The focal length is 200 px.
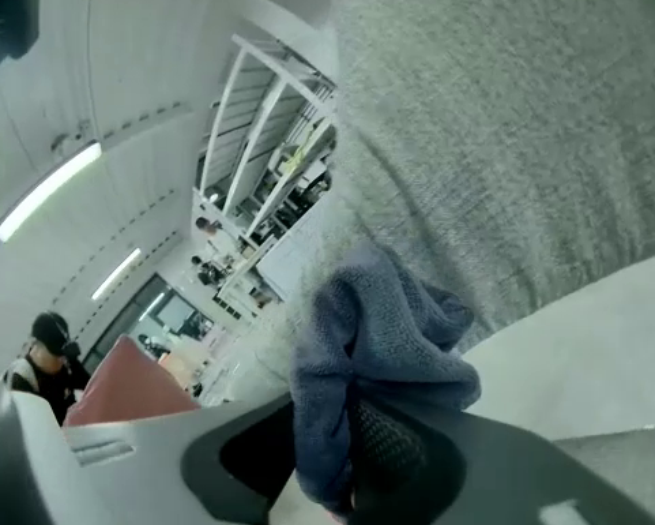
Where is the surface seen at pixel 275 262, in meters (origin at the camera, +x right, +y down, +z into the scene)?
(-0.323, -0.003, 1.274)

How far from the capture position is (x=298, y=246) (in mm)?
1022

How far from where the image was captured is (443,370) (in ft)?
0.226

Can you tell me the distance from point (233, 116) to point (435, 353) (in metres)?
2.382

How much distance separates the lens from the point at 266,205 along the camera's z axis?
2.074 meters

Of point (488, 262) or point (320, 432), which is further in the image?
point (488, 262)

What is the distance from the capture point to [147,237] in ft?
11.863

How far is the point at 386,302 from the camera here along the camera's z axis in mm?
77

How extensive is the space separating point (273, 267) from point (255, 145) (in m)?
1.151

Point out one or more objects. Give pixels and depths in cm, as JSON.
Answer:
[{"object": "cloth", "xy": [377, 344], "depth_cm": 7.6}]

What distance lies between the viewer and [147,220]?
3.226m

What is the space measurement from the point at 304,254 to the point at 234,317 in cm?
466.8

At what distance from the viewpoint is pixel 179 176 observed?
3111 millimetres

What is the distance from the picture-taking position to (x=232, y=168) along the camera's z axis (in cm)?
265.3

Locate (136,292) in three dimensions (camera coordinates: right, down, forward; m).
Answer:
(-4.572, 0.581, 3.883)

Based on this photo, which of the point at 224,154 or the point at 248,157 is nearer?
the point at 248,157

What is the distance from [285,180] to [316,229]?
92.0 cm

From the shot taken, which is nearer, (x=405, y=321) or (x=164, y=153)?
(x=405, y=321)
